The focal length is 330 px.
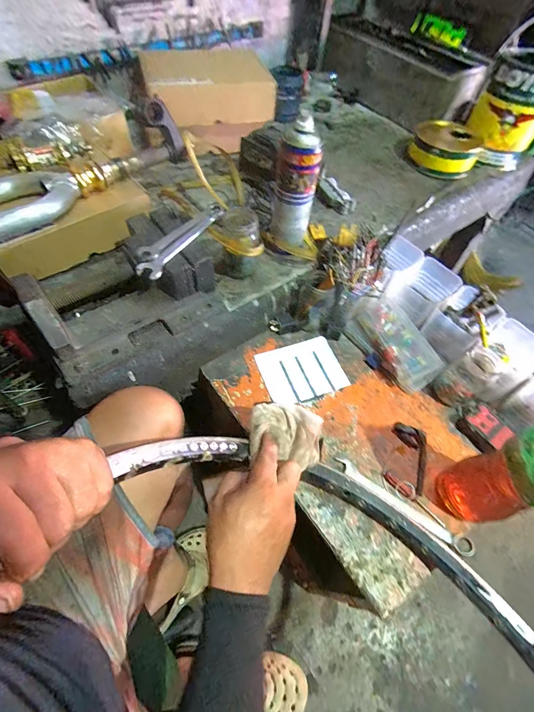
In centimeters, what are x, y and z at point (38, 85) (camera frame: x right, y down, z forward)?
(-46.1, -54.6, 67.0)

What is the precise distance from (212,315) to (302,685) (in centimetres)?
76.3

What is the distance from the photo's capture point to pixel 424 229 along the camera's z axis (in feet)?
2.540

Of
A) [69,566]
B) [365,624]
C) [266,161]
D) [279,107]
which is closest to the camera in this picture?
[69,566]

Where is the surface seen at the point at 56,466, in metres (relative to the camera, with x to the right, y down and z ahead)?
(-0.145, 0.076, 0.229)

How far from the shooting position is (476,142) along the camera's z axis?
85.5 cm

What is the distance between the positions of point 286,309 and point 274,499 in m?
0.357

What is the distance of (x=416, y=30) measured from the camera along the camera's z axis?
3.154 feet

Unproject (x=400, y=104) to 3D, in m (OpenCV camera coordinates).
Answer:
(0.385, -0.725, 0.957)

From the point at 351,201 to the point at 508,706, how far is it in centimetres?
114.0

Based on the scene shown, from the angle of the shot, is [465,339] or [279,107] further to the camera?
[279,107]

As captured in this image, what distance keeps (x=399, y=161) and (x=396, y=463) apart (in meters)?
0.770

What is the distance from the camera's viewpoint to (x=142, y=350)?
496 mm

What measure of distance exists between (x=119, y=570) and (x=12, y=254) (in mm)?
477

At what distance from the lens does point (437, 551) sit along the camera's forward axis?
16.71 inches

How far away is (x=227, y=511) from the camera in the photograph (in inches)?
13.27

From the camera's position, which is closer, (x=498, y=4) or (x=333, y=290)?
(x=333, y=290)

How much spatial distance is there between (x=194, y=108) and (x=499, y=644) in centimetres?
136.9

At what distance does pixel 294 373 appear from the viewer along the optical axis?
596mm

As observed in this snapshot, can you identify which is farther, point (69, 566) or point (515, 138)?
point (515, 138)

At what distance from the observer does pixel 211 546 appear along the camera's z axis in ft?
1.079

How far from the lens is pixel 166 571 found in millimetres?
665

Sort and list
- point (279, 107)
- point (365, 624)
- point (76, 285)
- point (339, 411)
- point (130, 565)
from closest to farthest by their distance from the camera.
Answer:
point (130, 565), point (76, 285), point (339, 411), point (365, 624), point (279, 107)
